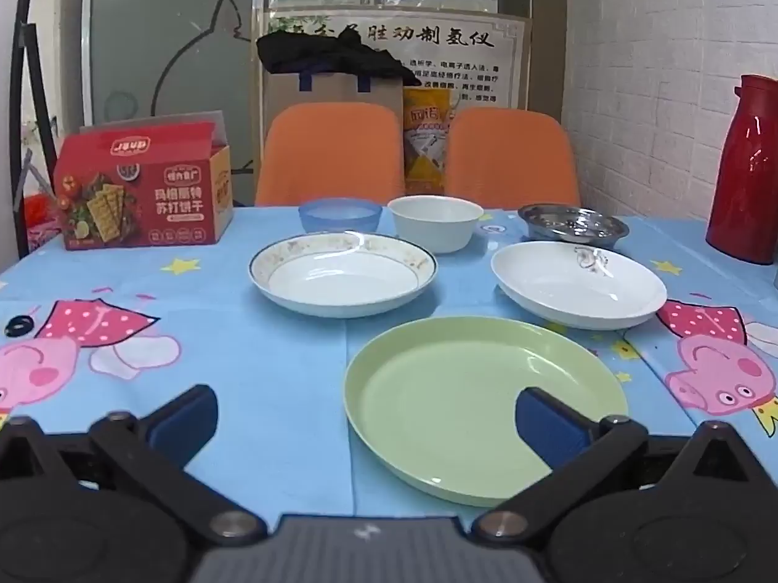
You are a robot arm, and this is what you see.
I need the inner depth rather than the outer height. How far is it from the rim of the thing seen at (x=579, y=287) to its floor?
2.7 cm.
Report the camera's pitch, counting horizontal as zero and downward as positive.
26°.
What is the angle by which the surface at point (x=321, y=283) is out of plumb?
86°.
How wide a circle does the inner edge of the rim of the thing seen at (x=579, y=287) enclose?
16.6 cm.
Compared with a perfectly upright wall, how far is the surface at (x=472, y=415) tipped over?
90°.
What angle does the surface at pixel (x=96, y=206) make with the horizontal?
89°.
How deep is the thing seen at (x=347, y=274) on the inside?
2.4 cm.
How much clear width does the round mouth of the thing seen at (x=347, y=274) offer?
16.2 cm.
